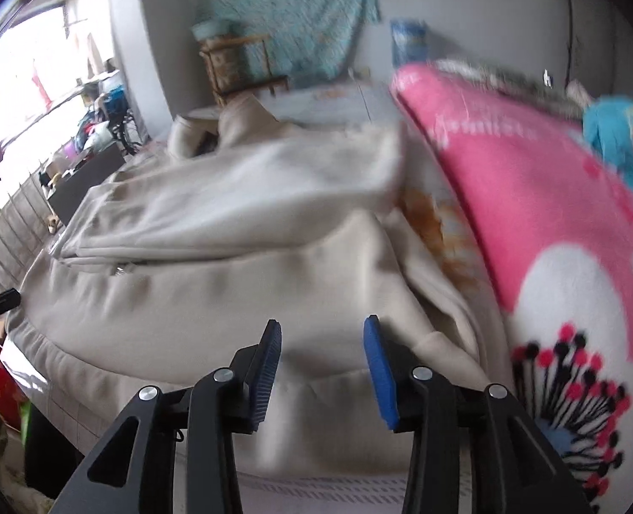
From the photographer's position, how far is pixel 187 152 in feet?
1.08

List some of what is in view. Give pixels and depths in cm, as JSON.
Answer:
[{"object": "pink flowered blanket", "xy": [536, 194], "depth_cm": 15.5}]

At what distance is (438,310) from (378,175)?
0.12 meters

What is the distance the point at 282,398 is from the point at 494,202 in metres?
0.21

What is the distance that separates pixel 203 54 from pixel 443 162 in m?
1.60

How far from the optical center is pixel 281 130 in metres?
0.33

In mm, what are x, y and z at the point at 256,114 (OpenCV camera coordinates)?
(-83, -197, 316)

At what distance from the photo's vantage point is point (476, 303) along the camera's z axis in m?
0.13

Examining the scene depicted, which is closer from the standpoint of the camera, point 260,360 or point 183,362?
point 260,360

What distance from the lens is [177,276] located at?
17.2 centimetres

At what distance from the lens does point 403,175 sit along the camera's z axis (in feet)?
0.67

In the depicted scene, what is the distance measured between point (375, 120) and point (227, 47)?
1546 millimetres

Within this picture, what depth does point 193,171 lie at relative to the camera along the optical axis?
28.7 centimetres

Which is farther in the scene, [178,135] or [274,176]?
[178,135]

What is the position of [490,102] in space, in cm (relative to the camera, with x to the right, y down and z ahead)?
(31.7, -28.6, 33.8)

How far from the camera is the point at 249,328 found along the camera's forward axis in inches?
5.47

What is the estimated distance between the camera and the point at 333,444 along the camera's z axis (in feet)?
0.29

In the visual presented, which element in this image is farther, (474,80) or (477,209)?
(474,80)
